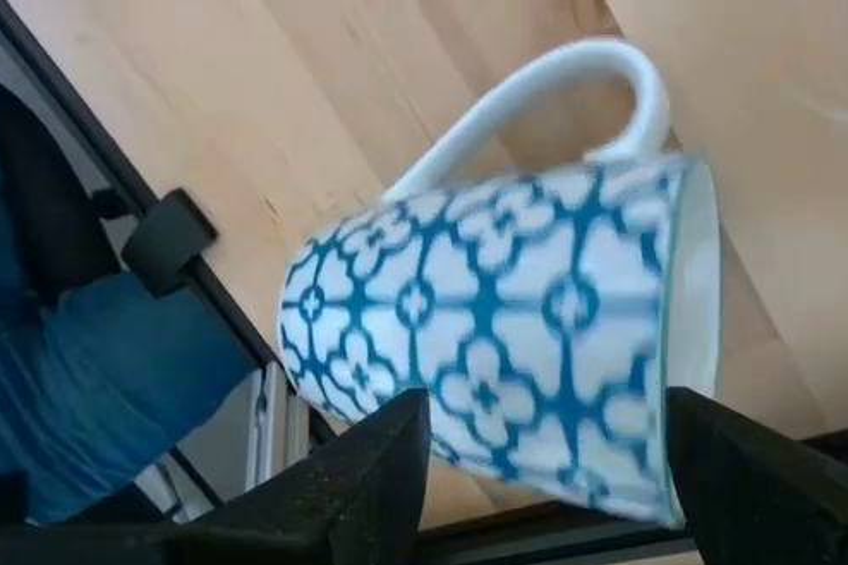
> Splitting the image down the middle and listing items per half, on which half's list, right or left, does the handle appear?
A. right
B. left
A. right
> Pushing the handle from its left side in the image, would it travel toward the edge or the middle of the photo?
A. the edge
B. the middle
A. the edge
